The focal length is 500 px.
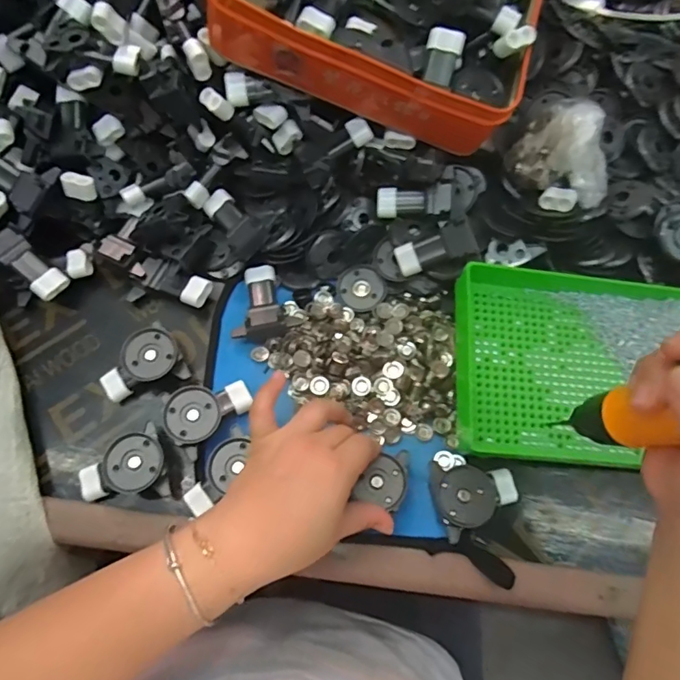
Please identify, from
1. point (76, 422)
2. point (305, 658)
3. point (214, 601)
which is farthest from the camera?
point (76, 422)

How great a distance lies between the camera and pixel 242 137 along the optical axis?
426mm

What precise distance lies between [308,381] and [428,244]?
0.150 m

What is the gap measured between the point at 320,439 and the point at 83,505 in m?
0.193

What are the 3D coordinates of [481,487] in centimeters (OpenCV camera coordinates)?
(10.5, 10.9, 37.3)

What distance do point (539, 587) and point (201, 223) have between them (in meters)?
0.398

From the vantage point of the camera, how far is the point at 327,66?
0.357 m

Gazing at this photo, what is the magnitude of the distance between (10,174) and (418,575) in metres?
0.457

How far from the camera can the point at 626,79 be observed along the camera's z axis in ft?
1.423

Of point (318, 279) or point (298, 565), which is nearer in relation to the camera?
point (298, 565)

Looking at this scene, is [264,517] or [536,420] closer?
[264,517]

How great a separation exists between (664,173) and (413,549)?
0.378 metres

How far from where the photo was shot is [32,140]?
0.422m

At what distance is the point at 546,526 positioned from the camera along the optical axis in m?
0.388

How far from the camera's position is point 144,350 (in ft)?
1.321

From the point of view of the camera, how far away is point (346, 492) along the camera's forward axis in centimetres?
31.3

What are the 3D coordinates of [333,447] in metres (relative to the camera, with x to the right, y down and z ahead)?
(-0.004, 0.070, 0.325)

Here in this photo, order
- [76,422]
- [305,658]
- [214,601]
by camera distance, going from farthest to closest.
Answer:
[76,422], [305,658], [214,601]

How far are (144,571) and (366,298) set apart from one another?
0.265m

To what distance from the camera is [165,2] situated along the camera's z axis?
1.250 ft

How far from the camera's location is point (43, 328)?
0.435 m

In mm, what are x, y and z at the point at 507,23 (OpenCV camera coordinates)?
(124, -234, 371)

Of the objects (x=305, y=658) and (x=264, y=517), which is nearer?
(x=264, y=517)
